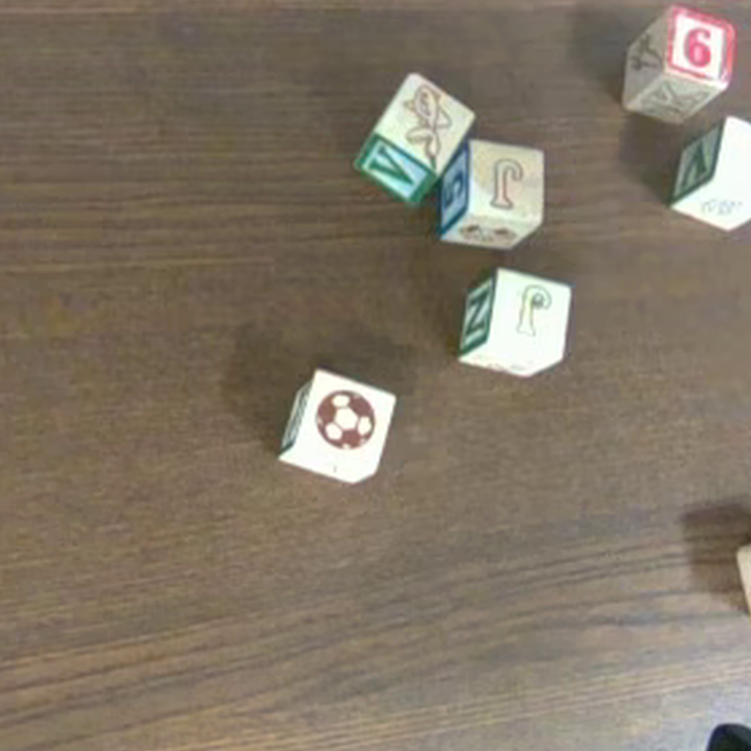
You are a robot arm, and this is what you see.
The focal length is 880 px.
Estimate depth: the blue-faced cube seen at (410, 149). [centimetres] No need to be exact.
Approximately 33 centimeters.
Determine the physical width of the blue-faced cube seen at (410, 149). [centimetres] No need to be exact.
Around 3 centimeters across.
